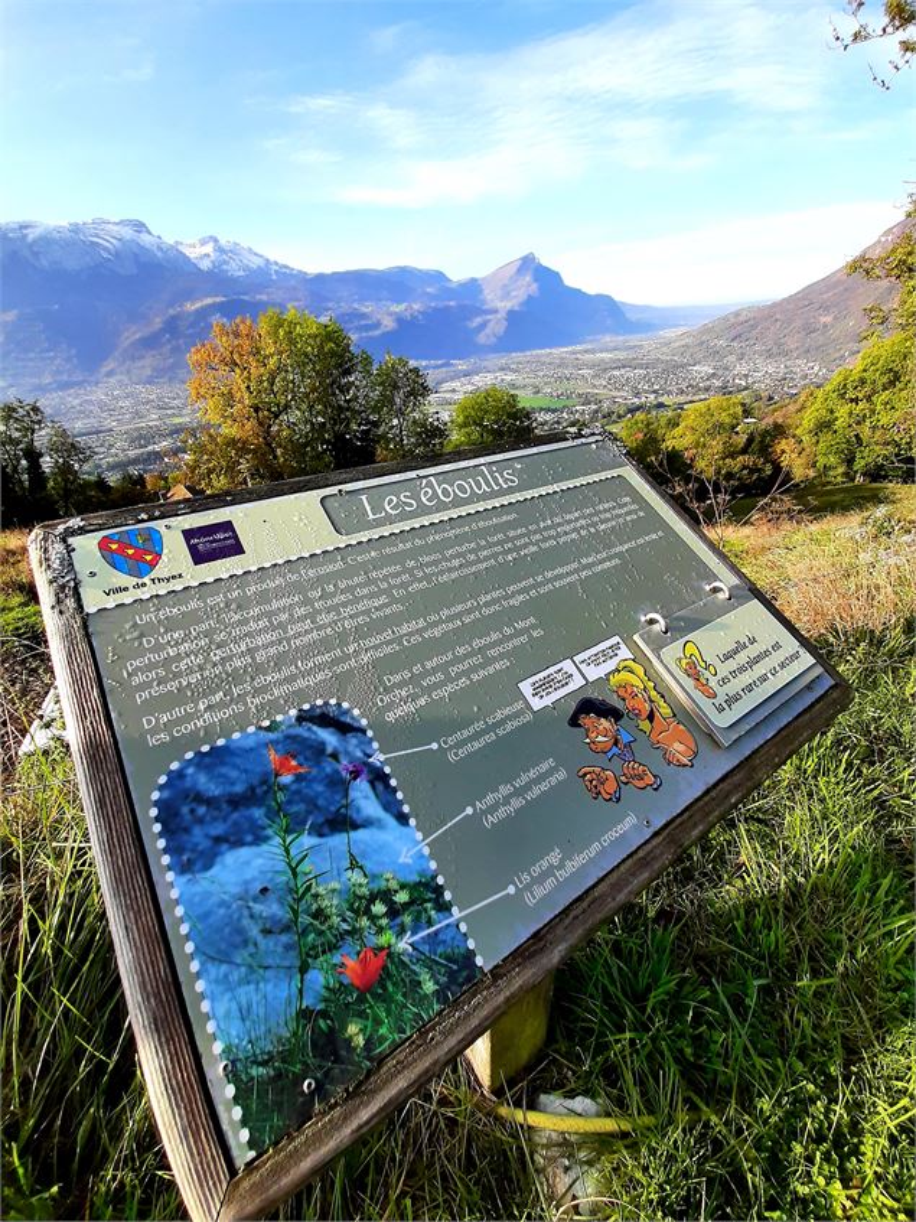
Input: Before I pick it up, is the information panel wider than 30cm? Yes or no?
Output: Yes
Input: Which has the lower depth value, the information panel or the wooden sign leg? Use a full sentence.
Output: Measured from the camera, the closer of the information panel and the wooden sign leg is the information panel.
